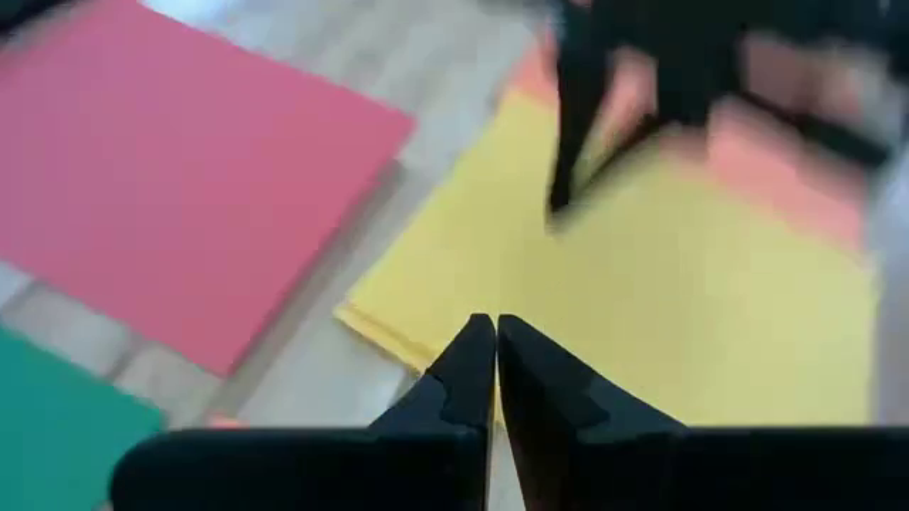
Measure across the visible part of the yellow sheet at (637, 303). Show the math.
True size ≈ 30.8 cm
Opposite edges: (422, 211), (868, 403)
Size in pixels = √((868 - 422)² + (403 - 211)²) = 486 px
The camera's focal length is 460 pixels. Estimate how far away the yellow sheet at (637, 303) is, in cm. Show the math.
Distance from the camera = focal length × true size / size in pixels = 460 × 30.8 / 486 = 29.2 cm
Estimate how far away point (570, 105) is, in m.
0.196
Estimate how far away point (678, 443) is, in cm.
3.7
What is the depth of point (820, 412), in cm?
27.6
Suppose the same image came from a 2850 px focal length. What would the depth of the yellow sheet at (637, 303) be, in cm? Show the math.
Distance from the camera = focal length × true size / size in pixels = 2850 × 30.8 / 486 = 180.6 cm
